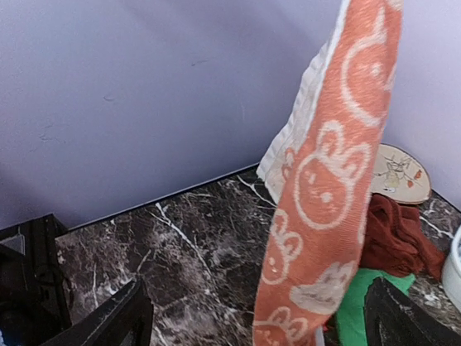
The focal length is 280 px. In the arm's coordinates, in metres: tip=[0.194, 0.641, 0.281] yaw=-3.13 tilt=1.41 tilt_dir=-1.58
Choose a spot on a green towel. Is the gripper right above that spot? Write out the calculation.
Green towel: pixel (350, 314)
Spot straight below the gripper: below the picture
Gap right in the picture ≈ 0.145 m
Gap up in the picture ≈ 0.091 m
Picture right, in the arm's axes = (cos(yaw), sin(yaw)) = (cos(-3.13), sin(-3.13)) = (-1.000, -0.012)
Picture up, in the arm's axes = (-sin(yaw), cos(yaw)) = (0.012, -1.000)
Move = gap right × picture right + gap up × picture up = 0.145 × (-1.000, -0.012) + 0.091 × (0.012, -1.000) = (-0.144, -0.093) m
Goal = tip + move = (0.194, 0.641) + (-0.144, -0.093) = (0.050, 0.548) m
Length of the move = √((-0.144)² + (-0.093)²) = 0.171 m
Lined up (within 0.02 m)? 0.171 ≥ 0.02, so no
